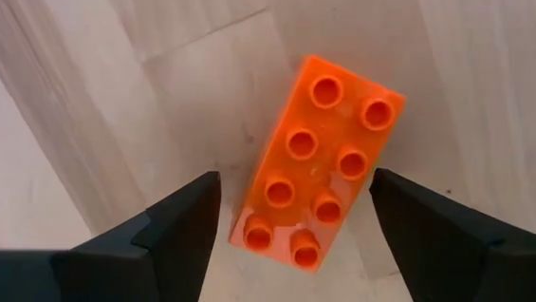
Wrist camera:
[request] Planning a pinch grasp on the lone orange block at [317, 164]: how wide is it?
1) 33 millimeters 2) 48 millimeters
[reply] 1) 33 millimeters
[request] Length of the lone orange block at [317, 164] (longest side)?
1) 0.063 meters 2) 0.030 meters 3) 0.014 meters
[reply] 1) 0.063 meters
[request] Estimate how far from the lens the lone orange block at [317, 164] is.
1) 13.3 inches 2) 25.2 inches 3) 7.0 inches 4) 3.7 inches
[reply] 4) 3.7 inches
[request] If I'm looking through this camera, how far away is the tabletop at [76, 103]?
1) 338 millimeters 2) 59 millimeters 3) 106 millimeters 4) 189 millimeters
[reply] 3) 106 millimeters
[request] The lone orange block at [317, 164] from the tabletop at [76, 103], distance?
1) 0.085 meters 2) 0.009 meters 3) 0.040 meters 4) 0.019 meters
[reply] 1) 0.085 meters
